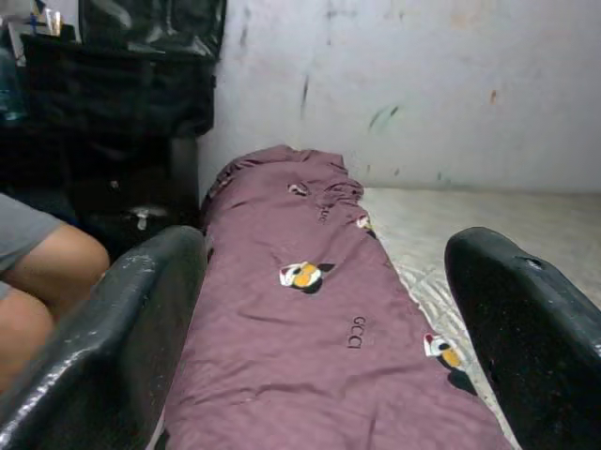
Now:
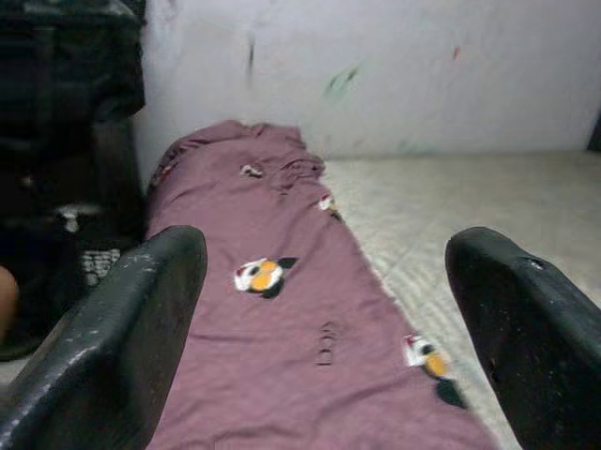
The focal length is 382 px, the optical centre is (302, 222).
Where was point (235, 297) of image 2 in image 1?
[280, 290]
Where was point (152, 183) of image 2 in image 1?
[209, 194]
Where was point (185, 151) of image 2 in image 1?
[240, 169]
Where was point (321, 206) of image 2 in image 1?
[358, 224]
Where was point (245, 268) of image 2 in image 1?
[289, 268]
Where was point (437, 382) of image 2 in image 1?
[450, 371]
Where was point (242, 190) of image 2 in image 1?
[289, 205]
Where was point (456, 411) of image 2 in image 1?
[465, 394]
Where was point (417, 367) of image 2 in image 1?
[433, 358]
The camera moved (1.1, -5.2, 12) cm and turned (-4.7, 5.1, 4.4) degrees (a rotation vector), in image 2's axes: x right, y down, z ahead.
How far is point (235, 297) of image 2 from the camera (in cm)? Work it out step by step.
Same point in image 1: (280, 290)
Lens distortion: small
Corrected for the turn = (280, 290) rotated by (4.7, -5.1, -4.4) degrees = (250, 261)
Parallax in y = 261 - 297 = -36 px
Pixels from centre = 261 - 222 = 39 px
Depth = (focal length · move down - pixels from centre · move ahead) / parallax = (382 · (-5.2) - 39 · 12) / (-36) = (-1986.4 - 468) / (-36) = -2454.4 / (-36) = 68.2 cm
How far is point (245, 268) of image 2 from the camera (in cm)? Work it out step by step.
Same point in image 1: (289, 268)
Lens distortion: small
Corrected for the turn = (289, 268) rotated by (4.7, -5.1, -4.4) degrees = (257, 239)
Parallax in y = 239 - 268 = -29 px
Pixels from centre = 239 - 222 = 17 px
Depth = (focal length · move down - pixels from centre · move ahead) / parallax = (382 · (-5.2) - 17 · 12) / (-29) = (-1986.4 - 204) / (-29) = -2190.4 / (-29) = 75.5 cm
